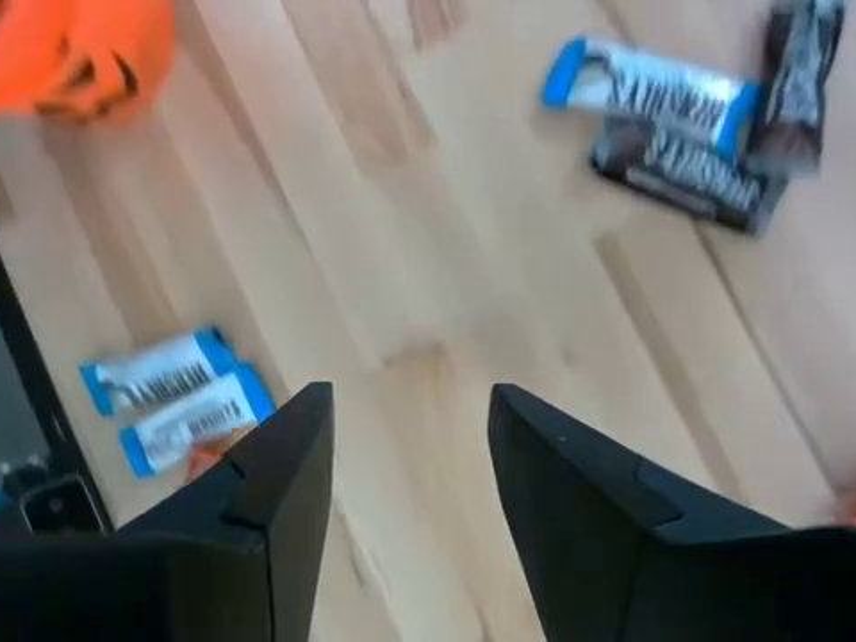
Which half of a non-mirrored copy of this photo contains the dark brown candy bar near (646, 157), right or left?
A. left
B. right
-> B
Which direction of camera yaw, right or left, would take the dark brown candy bar farther from the middle of the image?
A. right
B. left
-> B
